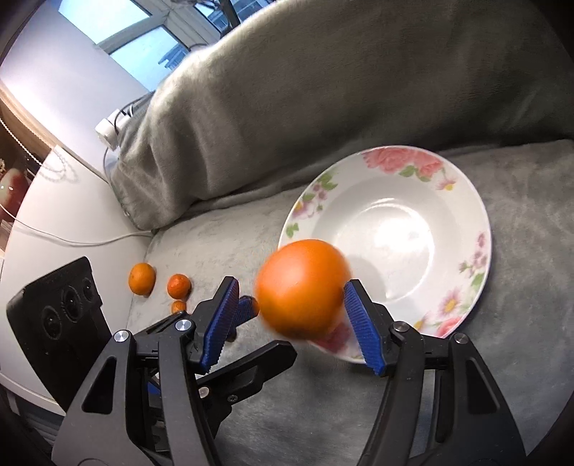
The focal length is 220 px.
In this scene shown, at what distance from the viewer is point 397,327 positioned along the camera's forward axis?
2.94 inches

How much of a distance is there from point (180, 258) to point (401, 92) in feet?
1.334

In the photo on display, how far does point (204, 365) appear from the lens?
6.3 centimetres

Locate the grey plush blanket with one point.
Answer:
(520,286)

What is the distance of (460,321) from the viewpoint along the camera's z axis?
0.092m

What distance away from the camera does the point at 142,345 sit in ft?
0.216

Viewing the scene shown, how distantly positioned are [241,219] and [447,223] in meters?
0.258

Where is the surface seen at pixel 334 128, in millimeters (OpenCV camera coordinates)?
(45, -98, 202)

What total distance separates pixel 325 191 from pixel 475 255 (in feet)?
0.484

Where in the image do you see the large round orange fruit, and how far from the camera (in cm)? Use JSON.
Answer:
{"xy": [303, 288], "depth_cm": 12.1}

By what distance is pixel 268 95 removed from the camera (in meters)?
0.173

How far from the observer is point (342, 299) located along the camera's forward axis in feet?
0.411

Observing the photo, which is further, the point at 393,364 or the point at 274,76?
the point at 274,76

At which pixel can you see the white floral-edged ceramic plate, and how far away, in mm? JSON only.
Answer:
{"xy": [462, 200], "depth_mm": 129}

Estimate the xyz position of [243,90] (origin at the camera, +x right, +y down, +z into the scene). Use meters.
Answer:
(-0.041, -0.123, 0.170)

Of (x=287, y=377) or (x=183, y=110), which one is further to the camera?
(x=183, y=110)

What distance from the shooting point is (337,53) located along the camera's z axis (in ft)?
0.424

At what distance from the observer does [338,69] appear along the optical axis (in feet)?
0.466

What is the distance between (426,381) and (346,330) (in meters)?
0.075

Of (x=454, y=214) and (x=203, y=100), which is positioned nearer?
(x=454, y=214)
